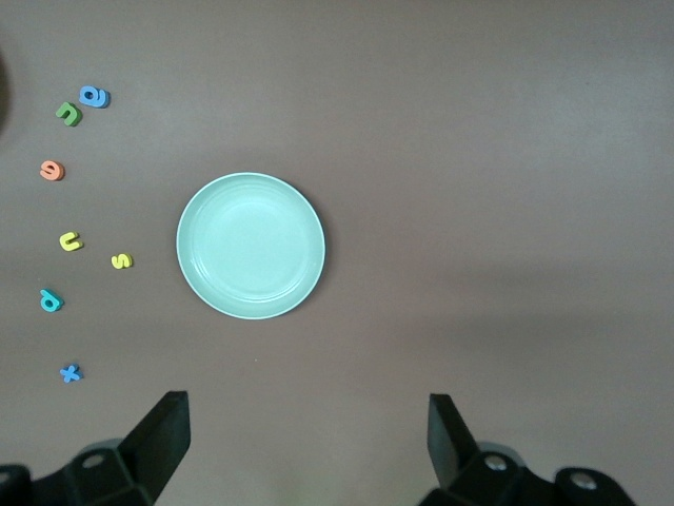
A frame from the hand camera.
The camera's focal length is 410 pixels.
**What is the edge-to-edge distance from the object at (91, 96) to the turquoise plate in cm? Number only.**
16.4

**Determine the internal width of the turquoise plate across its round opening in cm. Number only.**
18.8

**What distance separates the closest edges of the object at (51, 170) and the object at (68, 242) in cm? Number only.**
7.2

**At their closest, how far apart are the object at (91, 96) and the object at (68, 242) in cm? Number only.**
17.2

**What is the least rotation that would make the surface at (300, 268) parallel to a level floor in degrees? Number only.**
21

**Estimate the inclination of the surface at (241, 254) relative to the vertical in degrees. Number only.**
89

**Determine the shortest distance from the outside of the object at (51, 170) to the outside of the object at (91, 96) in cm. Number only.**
8.7

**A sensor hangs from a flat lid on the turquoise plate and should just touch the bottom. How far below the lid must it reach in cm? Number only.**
2.0

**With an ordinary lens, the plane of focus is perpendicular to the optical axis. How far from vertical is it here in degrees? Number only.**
79

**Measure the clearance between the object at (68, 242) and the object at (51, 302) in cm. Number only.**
6.6

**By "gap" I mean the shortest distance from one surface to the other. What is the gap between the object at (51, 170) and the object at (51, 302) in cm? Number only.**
15.6

